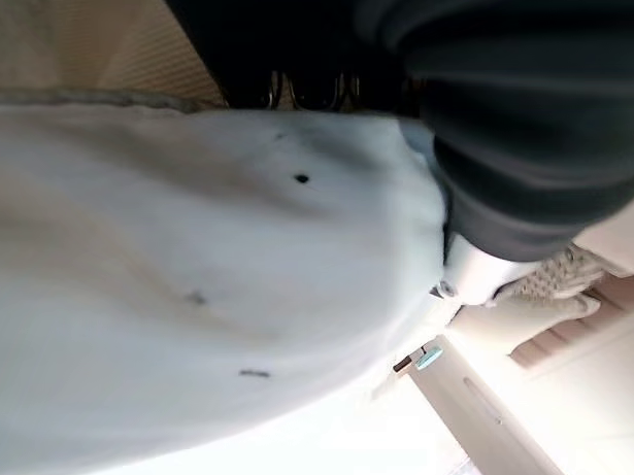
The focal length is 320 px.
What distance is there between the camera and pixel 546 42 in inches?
4.22

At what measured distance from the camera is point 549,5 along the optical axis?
10.2cm

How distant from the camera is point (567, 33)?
103mm

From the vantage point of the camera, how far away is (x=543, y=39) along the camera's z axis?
0.352 ft

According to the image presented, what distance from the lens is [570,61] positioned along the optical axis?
4.21 inches

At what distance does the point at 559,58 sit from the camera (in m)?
0.108

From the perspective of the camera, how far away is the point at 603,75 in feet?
0.346

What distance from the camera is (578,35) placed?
0.334 feet
